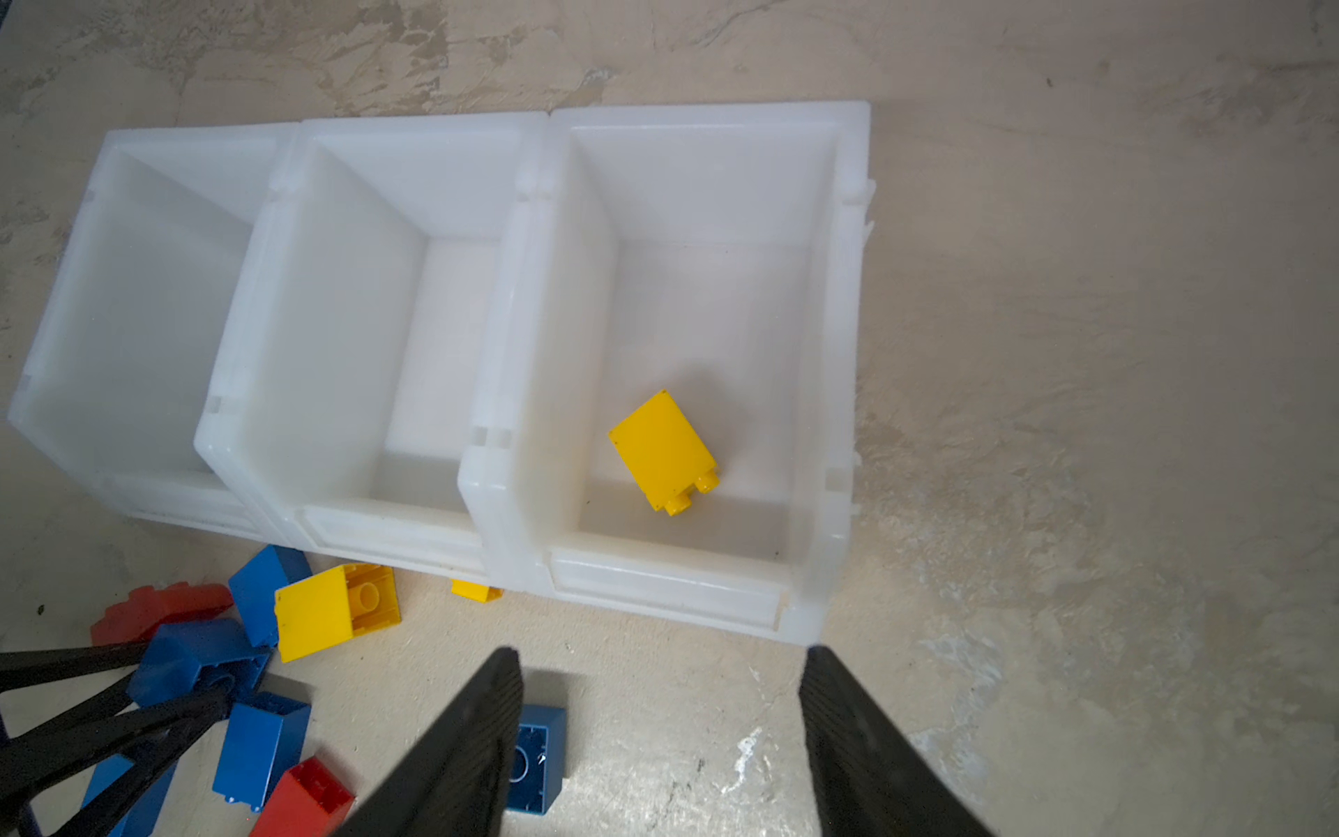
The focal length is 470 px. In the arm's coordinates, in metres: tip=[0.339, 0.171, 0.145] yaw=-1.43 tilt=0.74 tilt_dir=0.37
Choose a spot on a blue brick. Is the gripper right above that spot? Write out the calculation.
Blue brick: pixel (267, 725)
Spot straight below the gripper: (703, 615)
Offset right in the picture ≈ -0.218 m
Offset up in the picture ≈ -0.057 m
Picture right, in the arm's axes = (cos(yaw), sin(yaw)) = (cos(-1.43), sin(-1.43)) = (0.140, -0.990)
Picture up, in the arm's axes = (-sin(yaw), cos(yaw)) = (0.990, 0.140)
Move = offset right * picture right + offset up * picture up = -0.218 * (0.140, -0.990) + (-0.057) * (0.990, 0.140) = (-0.087, 0.208) m
New position = tip + move = (0.339, 0.171) + (-0.087, 0.208) = (0.252, 0.379) m
Length of the move = sqrt((-0.087)^2 + 0.208^2) = 0.225 m
Lined up (within 0.02 m)? 0.225 >= 0.02, so no
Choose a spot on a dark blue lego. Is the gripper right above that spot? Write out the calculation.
Dark blue lego: pixel (276, 568)
Spot straight below the gripper: (703, 615)
Offset right in the picture ≈ -0.225 m
Offset up in the picture ≈ 0.013 m
Picture right, in the arm's axes = (cos(yaw), sin(yaw)) = (cos(-1.43), sin(-1.43)) = (0.140, -0.990)
Picture up, in the arm's axes = (-sin(yaw), cos(yaw)) = (0.990, 0.140)
Move = offset right * picture right + offset up * picture up = -0.225 * (0.140, -0.990) + 0.013 * (0.990, 0.140) = (-0.019, 0.225) m
New position = tip + move = (0.339, 0.171) + (-0.019, 0.225) = (0.320, 0.396) m
Length of the move = sqrt((-0.019)^2 + 0.225^2) = 0.226 m
Lined up (within 0.02 m)? 0.226 >= 0.02, so no
